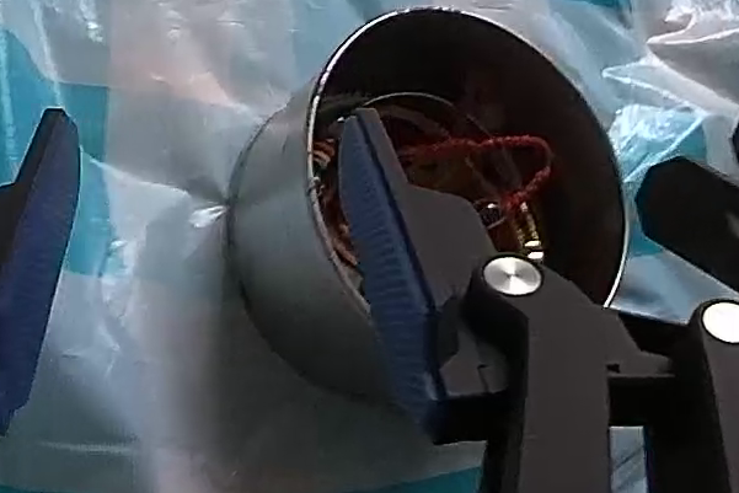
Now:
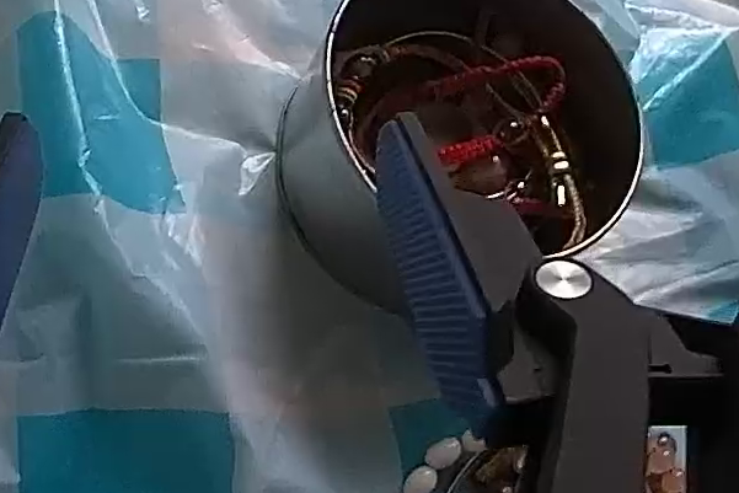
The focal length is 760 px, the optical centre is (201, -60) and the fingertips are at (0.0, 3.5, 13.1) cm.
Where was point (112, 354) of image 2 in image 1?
[34, 435]
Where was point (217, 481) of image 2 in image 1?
out of view
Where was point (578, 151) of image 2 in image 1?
[554, 240]
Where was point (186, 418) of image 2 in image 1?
out of view
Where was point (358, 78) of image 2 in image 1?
[333, 140]
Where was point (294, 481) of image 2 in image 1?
out of view
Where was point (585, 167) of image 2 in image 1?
[561, 259]
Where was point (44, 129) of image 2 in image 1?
out of view
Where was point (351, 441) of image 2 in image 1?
out of view
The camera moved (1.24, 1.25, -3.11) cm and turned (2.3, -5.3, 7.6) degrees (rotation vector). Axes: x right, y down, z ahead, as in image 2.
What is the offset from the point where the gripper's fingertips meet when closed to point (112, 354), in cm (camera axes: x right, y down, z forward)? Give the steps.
Same point in image 1: (34, 435)
Lens distortion: too large to triangulate
Estimated depth ≈ 16.0 cm
Right of the camera ≈ -2.1 cm
Down from the camera ≈ 9.8 cm
From the fingertips = (right, down, depth) - fingertips = (-2.1, 9.8, 16.0) - (0.0, 3.5, 13.1) = (-2.1, 6.3, 2.9) cm
If I closed now, would that point be between the fingertips? no
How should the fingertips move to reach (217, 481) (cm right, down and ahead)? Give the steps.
Same point in image 1: out of view, so can't triangulate
Estimated depth ≈ 14.2 cm
Right of the camera ≈ 0.4 cm
Down from the camera ≈ 12.4 cm
From the fingertips = (right, down, depth) - fingertips = (0.4, 12.4, 14.2) - (0.0, 3.5, 13.1) = (0.4, 8.9, 1.1) cm
If I closed now, would that point be between the fingertips? no
